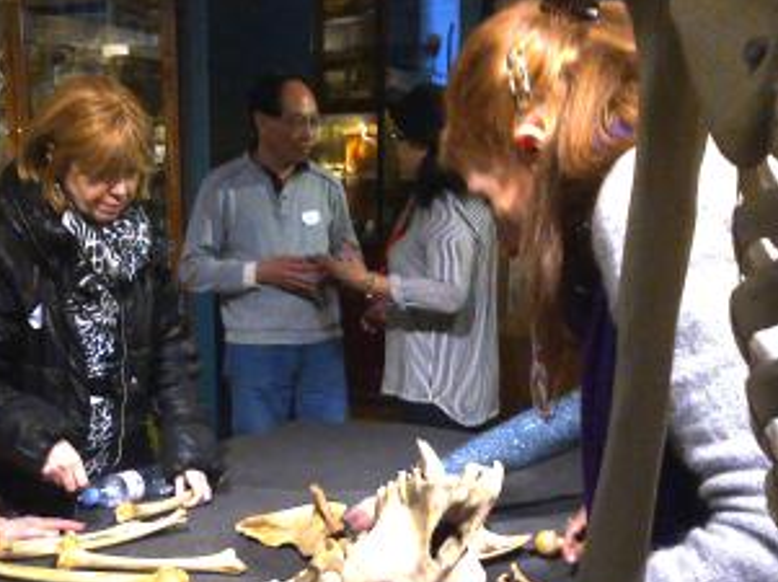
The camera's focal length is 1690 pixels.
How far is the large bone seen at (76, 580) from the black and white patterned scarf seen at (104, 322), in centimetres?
60.5 cm.

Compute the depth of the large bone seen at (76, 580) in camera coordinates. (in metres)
2.139 m.

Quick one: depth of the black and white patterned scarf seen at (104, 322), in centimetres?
261.3 cm.

